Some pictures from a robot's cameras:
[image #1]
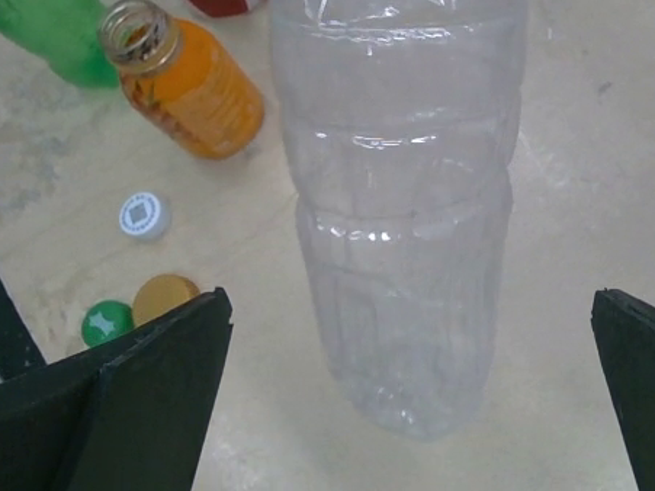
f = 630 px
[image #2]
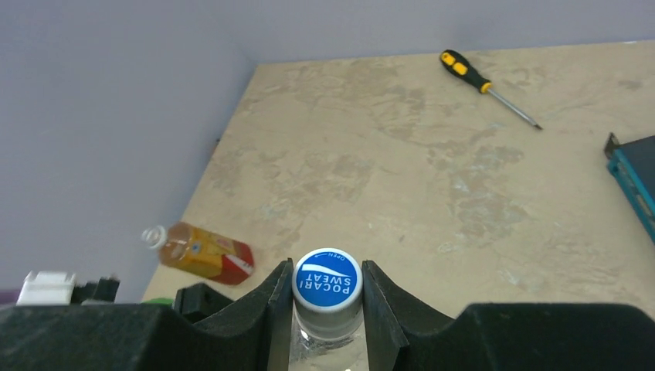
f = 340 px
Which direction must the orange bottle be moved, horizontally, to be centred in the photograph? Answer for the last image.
right
